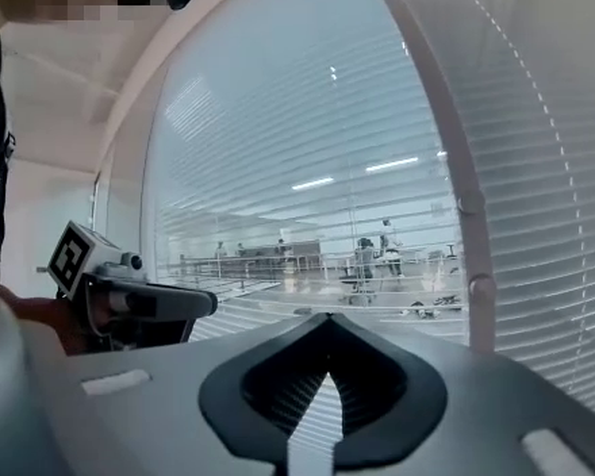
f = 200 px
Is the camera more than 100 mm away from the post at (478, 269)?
Yes.
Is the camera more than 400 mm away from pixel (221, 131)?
Yes.
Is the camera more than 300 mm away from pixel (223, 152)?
Yes.
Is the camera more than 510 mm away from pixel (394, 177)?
No.
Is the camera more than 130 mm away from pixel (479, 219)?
Yes.
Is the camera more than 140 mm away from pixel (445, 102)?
Yes.
